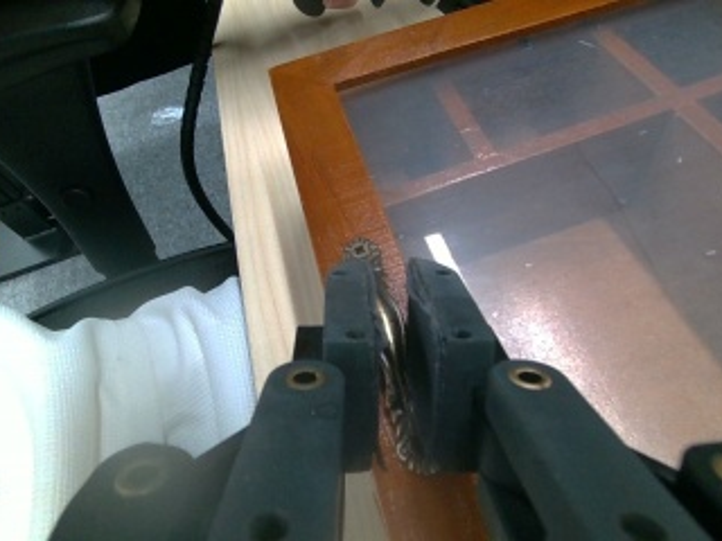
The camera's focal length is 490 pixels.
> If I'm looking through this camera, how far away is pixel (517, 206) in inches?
7.5 inches
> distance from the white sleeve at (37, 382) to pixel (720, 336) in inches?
11.8 inches
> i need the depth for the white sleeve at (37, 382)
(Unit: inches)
9.7 inches
